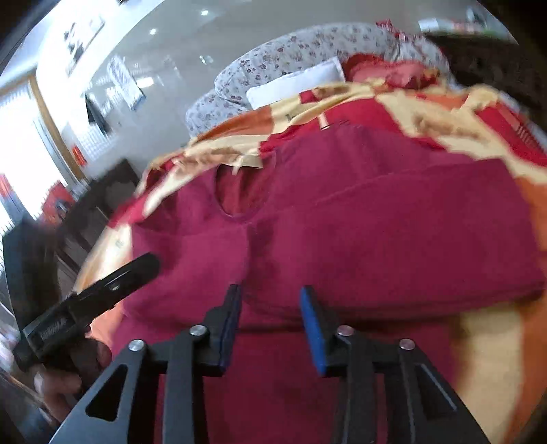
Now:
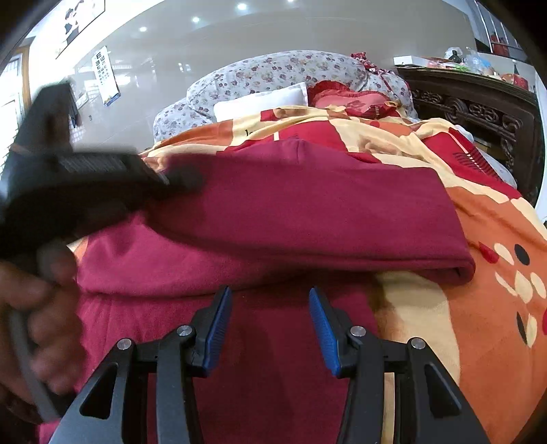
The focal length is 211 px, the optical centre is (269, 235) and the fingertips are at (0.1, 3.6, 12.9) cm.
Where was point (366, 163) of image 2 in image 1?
[434, 151]
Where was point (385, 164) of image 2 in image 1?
[453, 152]
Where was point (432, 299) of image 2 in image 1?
[508, 323]
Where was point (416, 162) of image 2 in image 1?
[482, 144]
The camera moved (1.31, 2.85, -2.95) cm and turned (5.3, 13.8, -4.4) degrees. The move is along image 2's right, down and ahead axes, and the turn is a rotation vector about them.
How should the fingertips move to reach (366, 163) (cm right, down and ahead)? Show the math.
Match in image 1: (434, 151)
Lens distortion: too large to triangulate
Estimated depth ~ 21.2 cm
Right of the camera ~ 11.0 cm
Down from the camera ~ -8.3 cm
Offset = (right, down, depth) - fingertips = (11.0, -8.3, 21.2) - (0.1, 3.6, 12.9) = (10.9, -11.9, 8.3) cm
Between the fingers? no
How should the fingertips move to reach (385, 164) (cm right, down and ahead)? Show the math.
Match in image 1: (453, 152)
Lens distortion: too large to triangulate
Estimated depth ~ 21.7 cm
Right of the camera ~ 14.0 cm
Down from the camera ~ -8.7 cm
Offset = (right, down, depth) - fingertips = (14.0, -8.7, 21.7) - (0.1, 3.6, 12.9) = (13.9, -12.3, 8.8) cm
Between the fingers? no
